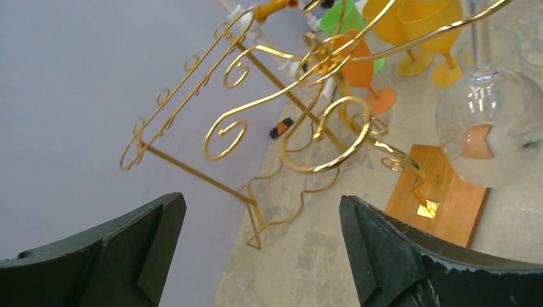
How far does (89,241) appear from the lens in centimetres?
8.6

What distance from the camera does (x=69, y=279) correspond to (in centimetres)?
6.6

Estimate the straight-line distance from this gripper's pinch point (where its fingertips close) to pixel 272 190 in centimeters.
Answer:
54.2

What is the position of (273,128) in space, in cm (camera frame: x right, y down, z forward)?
(-0.6, -8.1, 82.1)

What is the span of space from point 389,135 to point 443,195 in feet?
0.568

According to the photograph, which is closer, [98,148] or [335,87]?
[98,148]

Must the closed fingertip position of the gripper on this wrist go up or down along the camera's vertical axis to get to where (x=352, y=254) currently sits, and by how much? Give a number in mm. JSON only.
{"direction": "down", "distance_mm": 22}

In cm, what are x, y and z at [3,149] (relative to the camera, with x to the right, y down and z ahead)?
(-42.5, -1.0, 42.5)

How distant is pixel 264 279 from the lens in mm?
559

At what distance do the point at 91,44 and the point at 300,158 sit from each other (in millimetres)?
495

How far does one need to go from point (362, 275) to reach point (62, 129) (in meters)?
0.556

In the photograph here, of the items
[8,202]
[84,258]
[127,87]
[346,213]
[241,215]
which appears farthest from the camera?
[241,215]

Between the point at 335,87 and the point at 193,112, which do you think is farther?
the point at 335,87

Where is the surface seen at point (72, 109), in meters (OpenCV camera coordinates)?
(-0.367, -0.084, 0.489)

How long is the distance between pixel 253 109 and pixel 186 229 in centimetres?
37.0

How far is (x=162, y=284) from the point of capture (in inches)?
4.76

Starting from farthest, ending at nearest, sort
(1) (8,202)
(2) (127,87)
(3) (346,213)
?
(2) (127,87), (1) (8,202), (3) (346,213)

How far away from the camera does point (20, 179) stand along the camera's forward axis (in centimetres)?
43.4

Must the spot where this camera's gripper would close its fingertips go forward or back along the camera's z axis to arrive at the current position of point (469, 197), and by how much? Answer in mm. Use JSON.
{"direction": "forward", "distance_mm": 225}

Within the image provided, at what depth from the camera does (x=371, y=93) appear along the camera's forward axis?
0.591m

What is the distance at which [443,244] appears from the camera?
9.0 cm

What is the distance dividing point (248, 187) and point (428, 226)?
444mm

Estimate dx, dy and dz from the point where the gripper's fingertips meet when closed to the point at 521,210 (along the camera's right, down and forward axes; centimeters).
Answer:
(32.0, 4.5, 19.7)

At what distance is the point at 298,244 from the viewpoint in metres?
0.549

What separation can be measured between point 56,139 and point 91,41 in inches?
7.78

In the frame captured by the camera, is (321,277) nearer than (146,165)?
Yes

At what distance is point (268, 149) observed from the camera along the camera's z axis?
79.3cm
